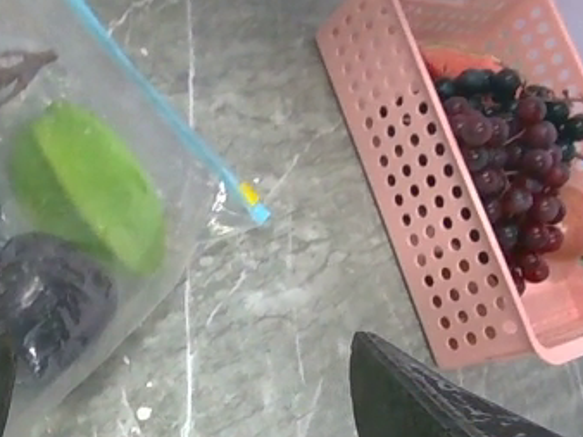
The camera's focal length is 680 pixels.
The point at (297, 83) — depth? Tell me briefly. I'd say 50.1cm.
Estimate the camera's range to the point at (294, 87). Tell me briefly. Roughly 49.7cm.
Estimate depth: the point at (304, 142). Tell me briefly. Its depth is about 48.2cm.
How do the point at (285, 377) and the point at (133, 253) compare, which is closer to the camera? Tell me briefly. That would be the point at (133, 253).
What's the depth of the point at (45, 35) in this frame? Tell me briefly. 38.7cm.
camera to the point at (266, 132) distance pls
Tell me briefly. Around 46.3cm.
Between the point at (294, 87) and the point at (304, 142), how far is it? Tell me briefly. Approximately 4.5cm.
